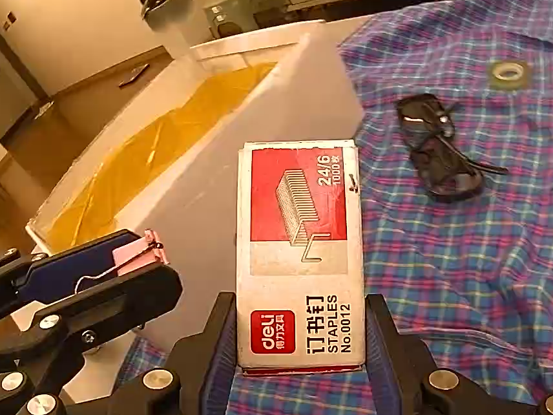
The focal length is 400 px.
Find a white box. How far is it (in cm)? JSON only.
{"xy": [298, 248], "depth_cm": 11.5}
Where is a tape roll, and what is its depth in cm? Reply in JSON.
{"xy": [506, 73], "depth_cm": 36.7}
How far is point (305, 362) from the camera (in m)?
0.108
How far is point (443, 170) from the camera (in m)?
0.291
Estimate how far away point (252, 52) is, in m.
0.427
